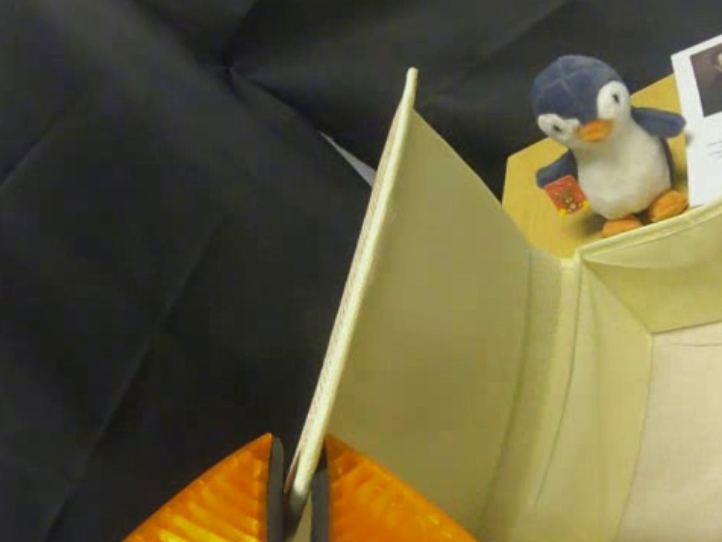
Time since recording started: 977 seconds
Q: Distance of the point at (x=704, y=304) from the lens? Roughly is fine.
A: Estimated at 35cm.
Q: How much depth separates the point at (x=234, y=497) from the point at (x=109, y=290)? Roughly is fine.
A: Roughly 60cm farther from the camera.
Q: The point at (x=640, y=12) is less than 130cm from camera, true? Answer yes or no.
A: yes
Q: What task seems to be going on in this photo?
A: The gripper seems to be moving the flap of a box to open or close it.
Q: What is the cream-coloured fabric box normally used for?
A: It is normally used for storing things.
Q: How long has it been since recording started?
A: 977 seconds
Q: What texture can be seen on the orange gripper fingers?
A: Ridges
Q: Work out how far the plush penguin @ (x=608, y=141) is from the camera's viewpoint. Roughly is fine.
A: 45cm from the camera.
